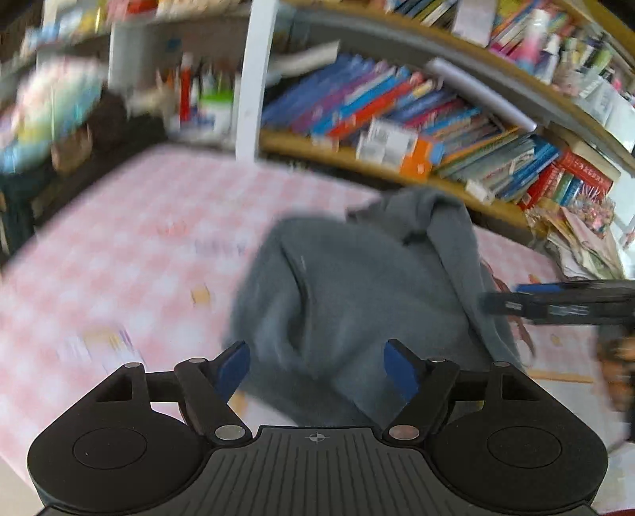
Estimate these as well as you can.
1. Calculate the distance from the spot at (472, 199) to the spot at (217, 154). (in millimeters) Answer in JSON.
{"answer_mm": 514}
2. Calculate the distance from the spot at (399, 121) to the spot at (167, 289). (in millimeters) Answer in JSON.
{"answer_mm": 502}
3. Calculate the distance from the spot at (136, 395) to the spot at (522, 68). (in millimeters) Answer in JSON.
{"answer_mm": 663}
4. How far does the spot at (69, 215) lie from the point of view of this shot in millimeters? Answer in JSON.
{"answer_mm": 325}
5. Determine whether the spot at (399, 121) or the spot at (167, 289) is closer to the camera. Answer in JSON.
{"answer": "spot at (167, 289)"}
